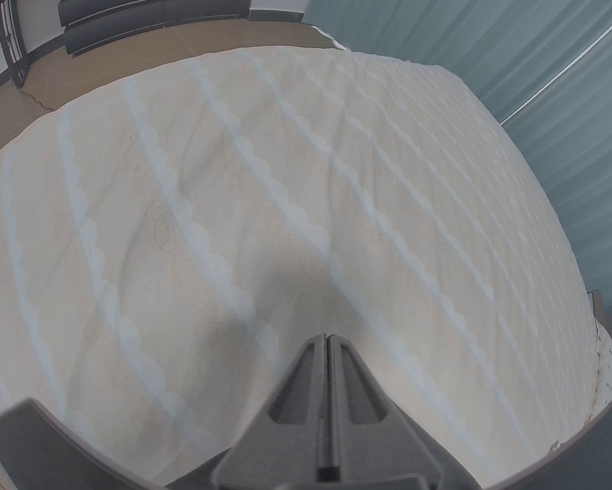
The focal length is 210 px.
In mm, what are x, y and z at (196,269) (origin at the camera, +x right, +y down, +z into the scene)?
(-76, 17, 142)

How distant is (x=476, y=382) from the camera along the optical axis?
175 millimetres

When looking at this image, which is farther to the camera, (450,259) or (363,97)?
(363,97)

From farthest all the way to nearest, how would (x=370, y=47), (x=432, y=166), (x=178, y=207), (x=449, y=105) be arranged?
(x=370, y=47) → (x=449, y=105) → (x=432, y=166) → (x=178, y=207)

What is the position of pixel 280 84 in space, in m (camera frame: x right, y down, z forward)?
(-0.036, -0.197, 0.225)

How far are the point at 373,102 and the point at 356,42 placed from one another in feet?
4.95

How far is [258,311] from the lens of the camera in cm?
14.5

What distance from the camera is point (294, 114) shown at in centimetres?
21.6

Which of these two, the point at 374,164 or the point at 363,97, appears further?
the point at 363,97

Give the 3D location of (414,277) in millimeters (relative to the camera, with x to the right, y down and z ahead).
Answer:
(104, 33, 192)

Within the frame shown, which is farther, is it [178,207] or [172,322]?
[178,207]

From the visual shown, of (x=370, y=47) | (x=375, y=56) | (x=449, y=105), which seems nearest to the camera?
(x=375, y=56)

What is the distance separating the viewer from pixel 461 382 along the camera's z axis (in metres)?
0.17

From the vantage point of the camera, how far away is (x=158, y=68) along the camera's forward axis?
6.75 inches

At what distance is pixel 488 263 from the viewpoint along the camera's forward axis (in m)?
0.24

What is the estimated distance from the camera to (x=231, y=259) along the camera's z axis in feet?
0.49

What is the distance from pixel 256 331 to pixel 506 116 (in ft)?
4.64

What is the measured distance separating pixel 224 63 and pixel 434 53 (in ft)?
4.43

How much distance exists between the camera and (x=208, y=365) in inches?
4.89

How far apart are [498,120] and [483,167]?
913 mm

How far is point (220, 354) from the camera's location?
0.423ft

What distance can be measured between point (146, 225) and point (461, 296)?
30.7 cm

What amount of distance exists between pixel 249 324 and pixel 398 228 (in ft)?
0.54
